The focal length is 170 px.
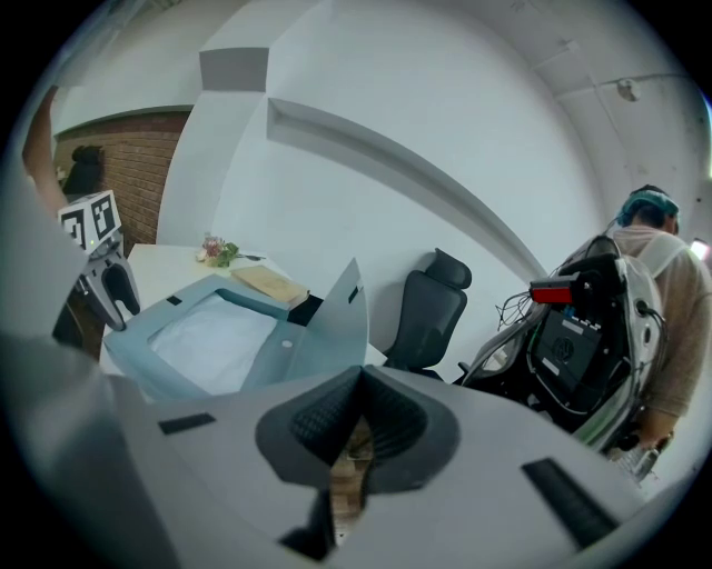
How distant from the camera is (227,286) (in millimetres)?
356

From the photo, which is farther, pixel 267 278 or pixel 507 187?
pixel 507 187

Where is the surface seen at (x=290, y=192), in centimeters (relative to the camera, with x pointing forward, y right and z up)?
(74.8, -35.8, 44.3)

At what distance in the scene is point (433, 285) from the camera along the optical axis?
3.033ft

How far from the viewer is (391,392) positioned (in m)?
0.08

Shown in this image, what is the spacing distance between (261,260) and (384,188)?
0.71m

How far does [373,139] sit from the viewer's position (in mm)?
638

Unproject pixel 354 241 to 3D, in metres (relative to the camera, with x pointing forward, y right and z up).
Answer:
(0.888, -0.042, 0.212)

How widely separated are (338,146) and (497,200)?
91.5 centimetres

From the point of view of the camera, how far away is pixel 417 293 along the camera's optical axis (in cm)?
89.1

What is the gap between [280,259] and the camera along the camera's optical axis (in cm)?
85.7

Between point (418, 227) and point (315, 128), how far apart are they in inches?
30.09

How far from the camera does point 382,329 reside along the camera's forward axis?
3.683 feet

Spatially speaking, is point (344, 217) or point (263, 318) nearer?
point (263, 318)

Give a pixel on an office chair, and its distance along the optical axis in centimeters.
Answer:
(433, 299), 93.6 centimeters

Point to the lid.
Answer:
[328, 323]

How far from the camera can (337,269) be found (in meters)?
0.93

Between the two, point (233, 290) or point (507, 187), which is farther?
point (507, 187)

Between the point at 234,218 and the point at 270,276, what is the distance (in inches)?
19.06
